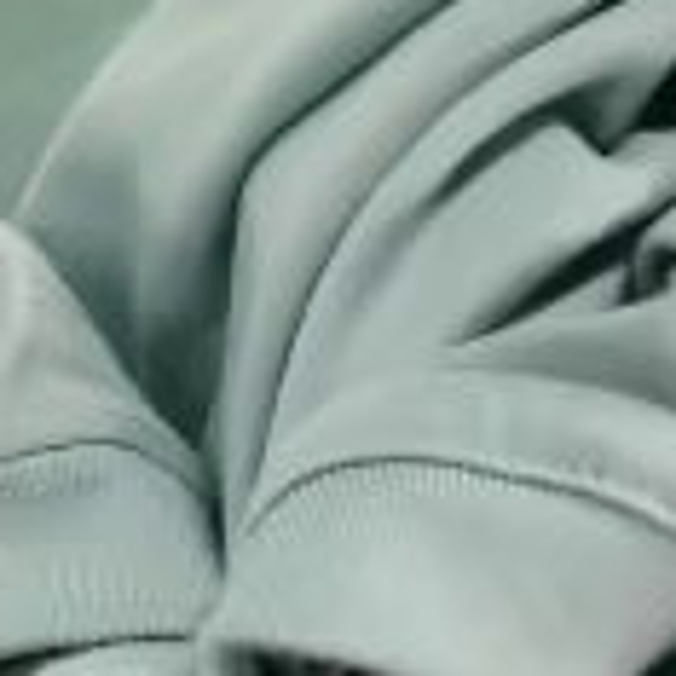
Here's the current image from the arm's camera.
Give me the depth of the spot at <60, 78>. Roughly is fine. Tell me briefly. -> The z-distance from the camera to the spot at <60, 78> is 389 mm.
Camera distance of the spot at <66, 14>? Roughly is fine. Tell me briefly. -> The distance between the lens and the spot at <66, 14> is 391 mm.
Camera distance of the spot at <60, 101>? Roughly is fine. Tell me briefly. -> The spot at <60, 101> lies at roughly 388 mm from the camera.
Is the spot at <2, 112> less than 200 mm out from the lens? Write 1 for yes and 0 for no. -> 0
